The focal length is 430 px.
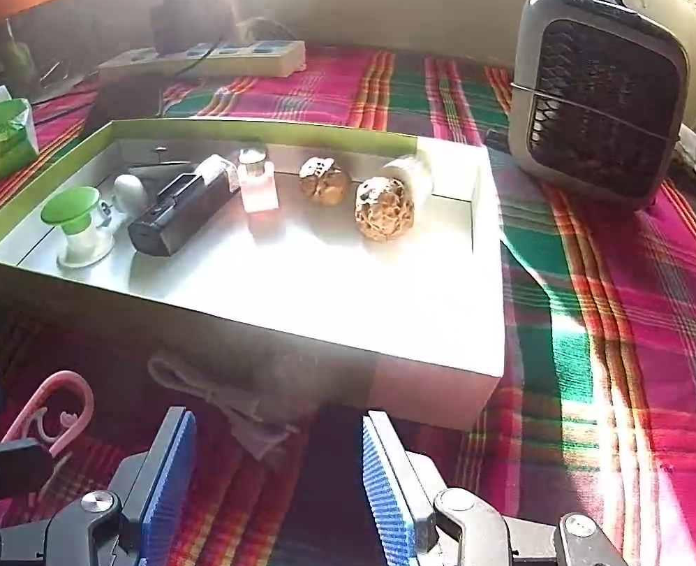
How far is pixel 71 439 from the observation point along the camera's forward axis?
0.406ft

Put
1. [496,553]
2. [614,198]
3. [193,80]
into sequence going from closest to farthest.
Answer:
1. [496,553]
2. [614,198]
3. [193,80]

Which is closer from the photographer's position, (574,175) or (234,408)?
(234,408)

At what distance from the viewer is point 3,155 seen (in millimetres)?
257

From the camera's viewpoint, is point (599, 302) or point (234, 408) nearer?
point (234, 408)

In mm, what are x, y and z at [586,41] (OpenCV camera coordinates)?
(147, -141, 196)

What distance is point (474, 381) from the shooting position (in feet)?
0.40

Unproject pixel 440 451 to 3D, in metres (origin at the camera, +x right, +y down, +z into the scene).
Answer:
(0.033, 0.056, 0.137)

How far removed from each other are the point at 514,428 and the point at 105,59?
73.3 centimetres

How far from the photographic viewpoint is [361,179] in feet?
0.80

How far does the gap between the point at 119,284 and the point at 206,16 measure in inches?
19.12

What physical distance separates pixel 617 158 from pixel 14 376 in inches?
13.87

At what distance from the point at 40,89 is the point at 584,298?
66.2 cm

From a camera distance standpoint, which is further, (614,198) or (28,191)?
(614,198)

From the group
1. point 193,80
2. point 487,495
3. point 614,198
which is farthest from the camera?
point 193,80

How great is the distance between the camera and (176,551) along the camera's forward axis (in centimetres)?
10.5

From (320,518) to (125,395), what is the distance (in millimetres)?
86

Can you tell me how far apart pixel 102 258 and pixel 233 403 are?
0.382 ft

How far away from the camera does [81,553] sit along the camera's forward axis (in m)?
0.05

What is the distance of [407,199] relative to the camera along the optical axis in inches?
7.95

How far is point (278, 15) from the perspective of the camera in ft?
1.66

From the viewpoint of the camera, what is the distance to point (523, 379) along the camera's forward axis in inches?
6.25

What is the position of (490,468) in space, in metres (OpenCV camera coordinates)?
(0.051, 0.062, 0.133)
